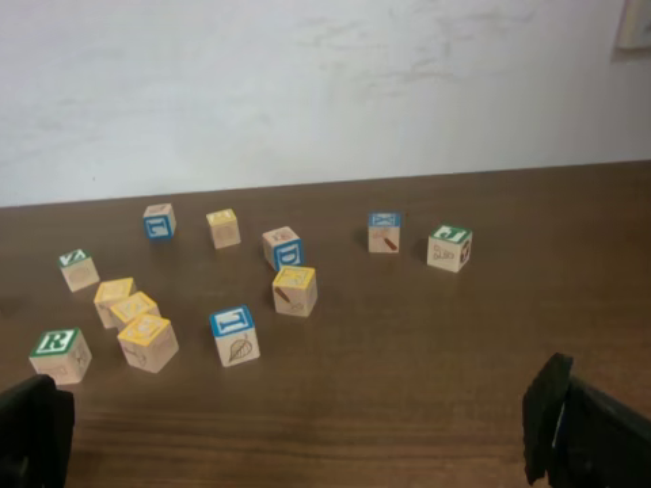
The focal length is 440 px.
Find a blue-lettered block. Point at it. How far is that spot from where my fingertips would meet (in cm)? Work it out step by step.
Where the fingertips would meet: pixel (274, 404), depth ≈ 9.5 cm
Blue-lettered block: pixel (160, 222), depth ≈ 53.1 cm
Forward = object depth - fingertip depth = 53.1 - 9.5 = 43.6 cm
Right of the fingertips ≈ -13.8 cm
Down from the fingertips ≈ -5.8 cm
Straight-line distance = √(forward² + right² + down²) = √(43.6² + (-13.8)² + (-5.8)²) = 46.1 cm
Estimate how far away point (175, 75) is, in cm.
57.6
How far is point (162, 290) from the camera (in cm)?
44.2
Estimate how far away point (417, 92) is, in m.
0.561
